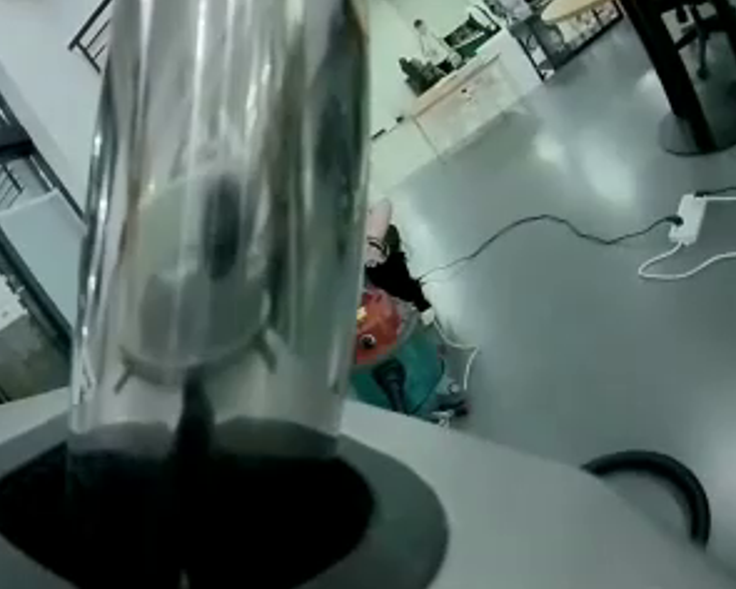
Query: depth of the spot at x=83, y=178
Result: about 2.62 meters
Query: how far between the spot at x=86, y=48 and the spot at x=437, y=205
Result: about 4.38 meters
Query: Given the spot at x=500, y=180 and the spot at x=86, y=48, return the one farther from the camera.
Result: the spot at x=86, y=48
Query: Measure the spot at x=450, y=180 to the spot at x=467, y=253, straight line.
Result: about 1.26 meters
